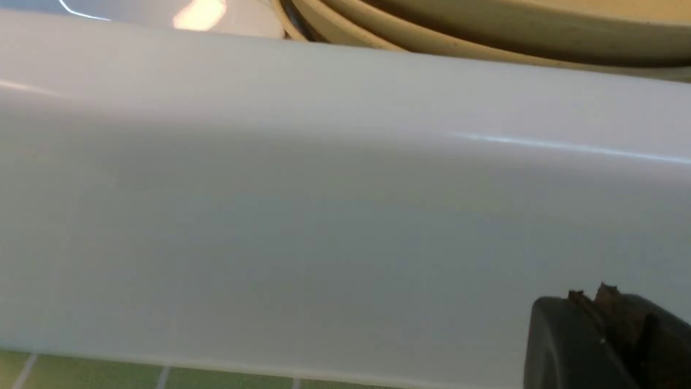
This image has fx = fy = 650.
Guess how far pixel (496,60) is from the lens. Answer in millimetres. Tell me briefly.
The depth is 210 millimeters.
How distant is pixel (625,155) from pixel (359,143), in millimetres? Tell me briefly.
51 millimeters
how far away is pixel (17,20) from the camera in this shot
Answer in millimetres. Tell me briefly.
The depth is 141 millimeters.
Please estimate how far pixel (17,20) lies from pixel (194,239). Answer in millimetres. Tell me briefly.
It comes to 63 millimeters.
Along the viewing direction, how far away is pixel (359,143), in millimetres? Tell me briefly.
Pixel (359,143) sits about 131 millimeters away.
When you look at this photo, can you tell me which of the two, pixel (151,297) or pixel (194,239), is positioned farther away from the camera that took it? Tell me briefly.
Pixel (151,297) is farther.
